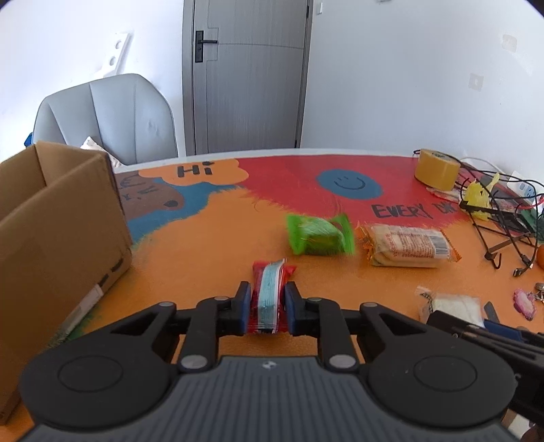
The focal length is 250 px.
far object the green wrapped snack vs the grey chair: the grey chair
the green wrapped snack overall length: 5.4 cm
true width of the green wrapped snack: 3.2 cm
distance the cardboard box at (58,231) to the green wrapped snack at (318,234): 17.6 cm
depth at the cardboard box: 10.3 cm
